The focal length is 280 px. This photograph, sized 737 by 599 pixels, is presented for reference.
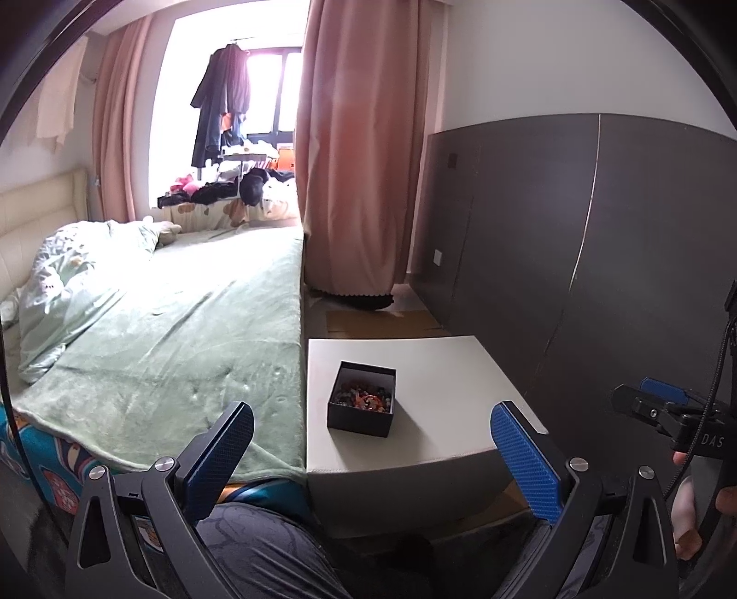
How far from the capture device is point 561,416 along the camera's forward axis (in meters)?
0.752

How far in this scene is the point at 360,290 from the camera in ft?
5.647

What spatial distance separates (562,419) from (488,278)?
703 mm

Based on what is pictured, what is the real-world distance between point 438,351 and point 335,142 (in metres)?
1.399

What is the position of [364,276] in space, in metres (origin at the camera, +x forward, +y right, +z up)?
(1.685, -0.039, 0.263)

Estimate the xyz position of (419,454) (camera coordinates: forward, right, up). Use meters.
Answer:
(0.408, 0.077, -0.211)

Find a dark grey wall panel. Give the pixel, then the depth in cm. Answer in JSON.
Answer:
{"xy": [571, 256], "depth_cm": 72.2}

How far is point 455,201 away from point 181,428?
1.583m

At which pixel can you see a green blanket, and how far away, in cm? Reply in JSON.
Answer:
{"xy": [184, 331], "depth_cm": 63.5}

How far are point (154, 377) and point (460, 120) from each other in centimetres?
187.7

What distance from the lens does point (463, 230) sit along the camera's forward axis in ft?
4.577

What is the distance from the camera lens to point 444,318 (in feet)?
5.407

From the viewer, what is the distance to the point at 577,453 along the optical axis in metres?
0.651

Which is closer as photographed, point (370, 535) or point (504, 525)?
point (370, 535)

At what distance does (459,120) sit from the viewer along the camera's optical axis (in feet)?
4.393

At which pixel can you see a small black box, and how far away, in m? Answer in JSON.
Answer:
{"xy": [363, 399], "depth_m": 0.478}

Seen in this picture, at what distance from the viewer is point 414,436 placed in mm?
444

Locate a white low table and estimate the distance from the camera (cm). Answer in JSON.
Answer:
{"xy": [442, 369], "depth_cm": 61.6}

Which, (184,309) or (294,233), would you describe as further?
(294,233)

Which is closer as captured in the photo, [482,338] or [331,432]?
[331,432]

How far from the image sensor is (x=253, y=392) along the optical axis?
1.615 feet
